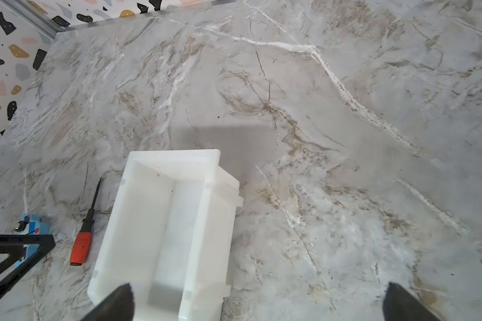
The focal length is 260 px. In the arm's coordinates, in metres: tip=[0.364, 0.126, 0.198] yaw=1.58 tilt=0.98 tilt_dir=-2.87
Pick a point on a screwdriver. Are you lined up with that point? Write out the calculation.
Screwdriver: at (81, 245)
Going straight down, the gripper lands at: (325, 291)
Gap right in the picture ≈ -0.330 m
Gap up in the picture ≈ 0.057 m
Picture right, in the arm's axes = (cos(yaw), sin(yaw)) = (cos(1.58), sin(1.58)) = (-0.009, 1.000)
Picture up, in the arm's axes = (-sin(yaw), cos(yaw)) = (-1.000, -0.009)
Move = gap right * picture right + gap up * picture up = -0.330 * (-0.009, 1.000) + 0.057 * (-1.000, -0.009) = (-0.054, -0.331) m
Target = tip + move = (0.364, 0.126) + (-0.054, -0.331) = (0.310, -0.205) m
Length of the move = sqrt((-0.054)^2 + (-0.331)^2) = 0.335 m
Lined up (within 0.02 m)? 0.335 >= 0.02, so no
